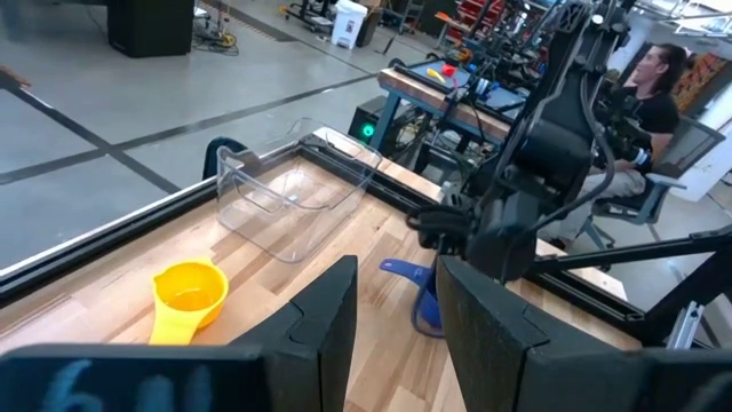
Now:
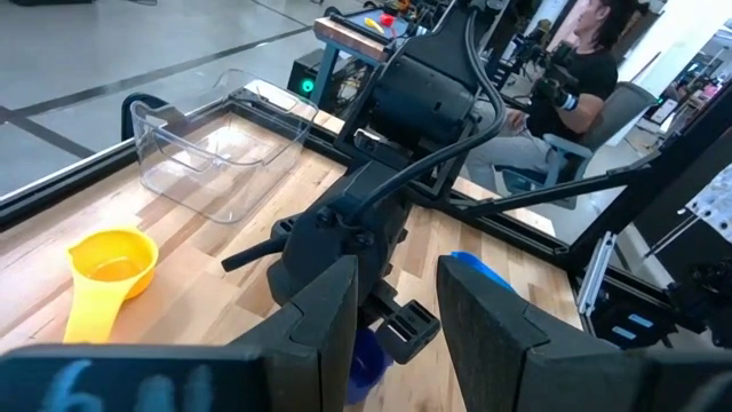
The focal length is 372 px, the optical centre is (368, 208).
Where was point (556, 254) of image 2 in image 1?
[628, 321]
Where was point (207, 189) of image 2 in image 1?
[274, 228]
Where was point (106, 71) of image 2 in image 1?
[189, 113]
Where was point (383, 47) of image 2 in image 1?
[444, 96]
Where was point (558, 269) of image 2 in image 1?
[632, 338]
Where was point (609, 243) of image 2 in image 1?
[694, 314]
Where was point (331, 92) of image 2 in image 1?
[390, 136]
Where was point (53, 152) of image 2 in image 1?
[141, 184]
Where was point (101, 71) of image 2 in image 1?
[186, 112]
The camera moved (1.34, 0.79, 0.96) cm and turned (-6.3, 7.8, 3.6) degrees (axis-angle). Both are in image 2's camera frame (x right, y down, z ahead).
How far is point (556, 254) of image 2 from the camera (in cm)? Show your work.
In image 1: (628, 321)
Lens distortion: small
With the camera's turn undone = (628, 321) rotated by (6.3, -7.8, -3.6) degrees = (558, 257)
Parallax in y = 257 - 254 = 3 px, too small to triangulate
Estimated depth ~ 70.8 cm
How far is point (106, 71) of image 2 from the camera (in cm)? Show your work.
In image 1: (189, 113)
Lens distortion: small
With the camera's turn undone = (189, 113) rotated by (6.3, -7.8, -3.6) degrees = (106, 73)
Parallax in y = 73 - 71 = 2 px, too small to triangulate
Estimated depth ~ 224.6 cm
